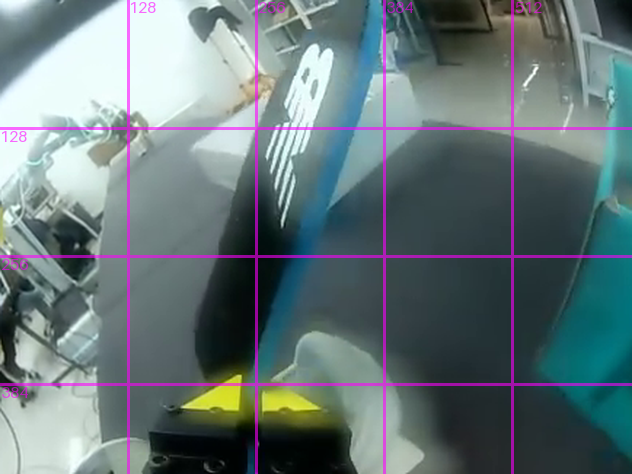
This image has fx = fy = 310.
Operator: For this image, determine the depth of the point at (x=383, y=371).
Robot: about 23.1 cm
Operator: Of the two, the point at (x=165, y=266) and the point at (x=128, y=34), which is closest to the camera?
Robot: the point at (x=165, y=266)
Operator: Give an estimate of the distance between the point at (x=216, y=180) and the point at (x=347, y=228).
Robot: about 37.8 cm
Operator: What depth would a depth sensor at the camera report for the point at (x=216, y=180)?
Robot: about 63.5 cm
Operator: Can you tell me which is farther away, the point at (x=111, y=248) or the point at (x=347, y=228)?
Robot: the point at (x=111, y=248)
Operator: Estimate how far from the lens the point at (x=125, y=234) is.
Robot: about 71.8 cm
